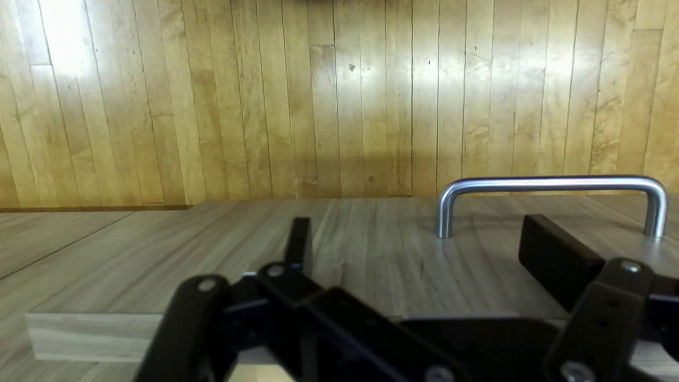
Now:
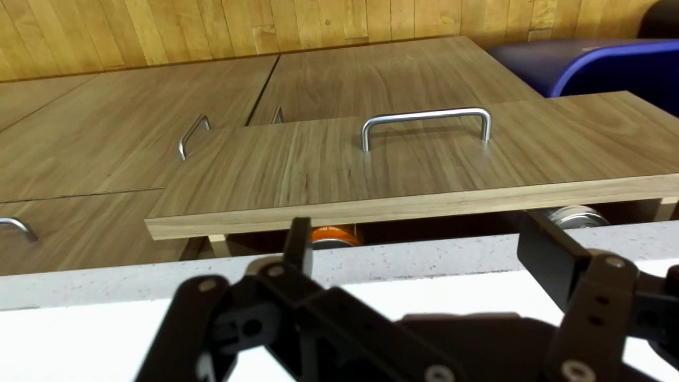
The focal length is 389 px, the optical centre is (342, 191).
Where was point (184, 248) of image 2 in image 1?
out of view
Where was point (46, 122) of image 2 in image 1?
[59, 269]
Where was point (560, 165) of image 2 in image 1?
out of view
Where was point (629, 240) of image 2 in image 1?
out of view
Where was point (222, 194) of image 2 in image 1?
out of view
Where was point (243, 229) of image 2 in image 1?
out of view
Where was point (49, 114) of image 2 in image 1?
[67, 258]
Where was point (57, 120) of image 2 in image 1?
[71, 268]
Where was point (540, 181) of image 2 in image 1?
out of view
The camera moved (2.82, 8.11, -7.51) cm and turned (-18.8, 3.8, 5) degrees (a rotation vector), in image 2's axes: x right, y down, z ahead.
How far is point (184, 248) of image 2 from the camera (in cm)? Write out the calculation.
Match in image 1: out of view, so can't triangulate
Depth by eye ≈ 34.3 cm
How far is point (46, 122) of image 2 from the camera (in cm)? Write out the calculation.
Match in image 1: (59, 269)
Lens distortion: small
With the camera's turn undone = (59, 269) rotated by (18.8, -3.8, -5) degrees = (27, 167)
Disparity in y = 167 − 122 = 45 px
Pixels from centre = 167 − 191 = -24 px
Depth = (focal length × move down − pixels from centre × move ahead) / disparity = (389 × 8.11 − (-24) × (-7.51)) / 45 = (3154.79 − 180.24) / 45 = 2974.55 / 45 = 66.1 cm
